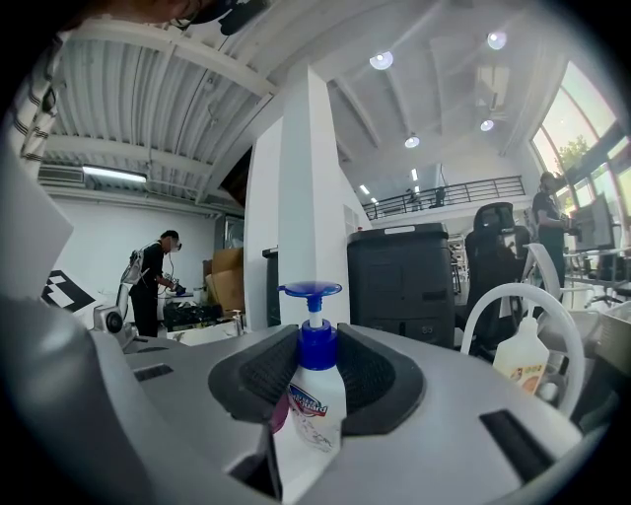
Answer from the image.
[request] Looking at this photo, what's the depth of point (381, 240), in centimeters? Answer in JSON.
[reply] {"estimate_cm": 64.5}
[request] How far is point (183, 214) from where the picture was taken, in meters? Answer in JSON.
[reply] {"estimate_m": 2.872}
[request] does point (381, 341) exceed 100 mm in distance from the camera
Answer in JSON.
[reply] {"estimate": false}
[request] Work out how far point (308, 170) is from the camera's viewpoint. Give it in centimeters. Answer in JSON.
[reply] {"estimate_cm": 55.0}
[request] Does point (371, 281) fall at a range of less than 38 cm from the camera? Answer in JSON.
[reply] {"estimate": false}
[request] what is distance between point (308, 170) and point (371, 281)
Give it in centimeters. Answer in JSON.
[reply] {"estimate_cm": 56.5}
